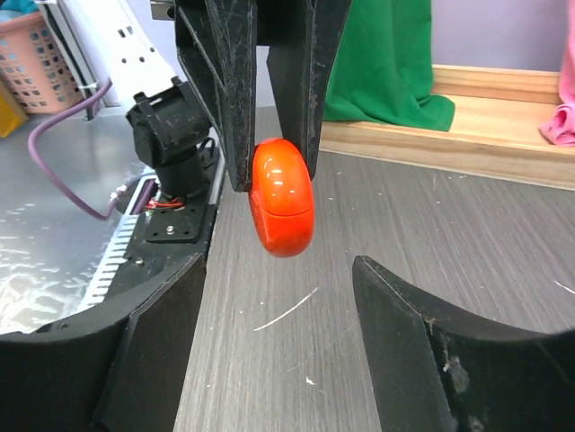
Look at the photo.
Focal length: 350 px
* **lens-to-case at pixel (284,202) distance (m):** 0.128
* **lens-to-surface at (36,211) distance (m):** 0.505
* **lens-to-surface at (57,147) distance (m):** 0.634
